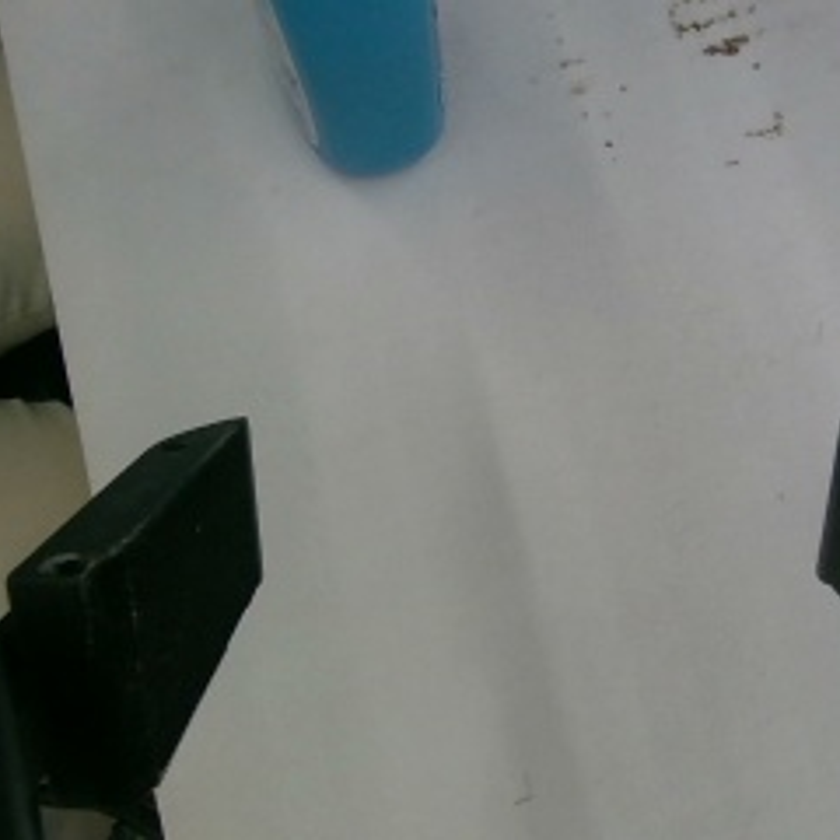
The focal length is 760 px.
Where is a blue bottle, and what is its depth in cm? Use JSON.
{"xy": [362, 54], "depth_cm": 19.1}
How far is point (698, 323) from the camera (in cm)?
24.1
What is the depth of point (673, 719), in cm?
22.0
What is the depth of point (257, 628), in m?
0.223
